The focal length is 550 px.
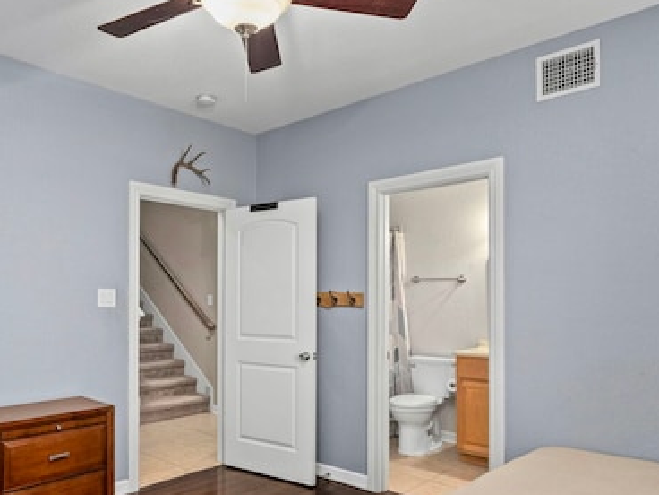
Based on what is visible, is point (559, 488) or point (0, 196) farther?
point (0, 196)

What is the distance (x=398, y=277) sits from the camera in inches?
208

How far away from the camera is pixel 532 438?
9.98 ft

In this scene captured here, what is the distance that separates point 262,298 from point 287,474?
125 cm

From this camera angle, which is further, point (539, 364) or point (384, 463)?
point (384, 463)

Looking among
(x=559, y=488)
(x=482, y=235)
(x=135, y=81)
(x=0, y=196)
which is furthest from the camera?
(x=482, y=235)

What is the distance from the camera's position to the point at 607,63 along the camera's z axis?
3001 millimetres

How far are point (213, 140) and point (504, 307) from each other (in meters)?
2.37

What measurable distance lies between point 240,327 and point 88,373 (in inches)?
47.9

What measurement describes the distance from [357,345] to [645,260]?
170 cm

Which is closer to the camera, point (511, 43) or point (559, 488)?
point (559, 488)

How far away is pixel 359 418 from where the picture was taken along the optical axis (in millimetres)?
3723

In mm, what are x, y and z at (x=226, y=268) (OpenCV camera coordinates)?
(-806, 162, 4170)

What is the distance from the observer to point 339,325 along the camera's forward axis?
3895mm

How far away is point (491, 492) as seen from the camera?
2064 millimetres

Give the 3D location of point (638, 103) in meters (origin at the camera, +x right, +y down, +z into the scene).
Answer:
(1.40, -0.65, 2.90)

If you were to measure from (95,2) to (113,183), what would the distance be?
1.24 m

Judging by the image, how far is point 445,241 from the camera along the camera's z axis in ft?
17.2

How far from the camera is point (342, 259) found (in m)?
3.91

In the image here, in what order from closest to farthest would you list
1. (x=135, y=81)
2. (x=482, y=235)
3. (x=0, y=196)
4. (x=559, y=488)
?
1. (x=559, y=488)
2. (x=0, y=196)
3. (x=135, y=81)
4. (x=482, y=235)

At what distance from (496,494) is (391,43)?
2.23m

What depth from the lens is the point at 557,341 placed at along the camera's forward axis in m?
3.01

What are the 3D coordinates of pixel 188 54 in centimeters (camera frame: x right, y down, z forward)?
(-79, -105, 305)
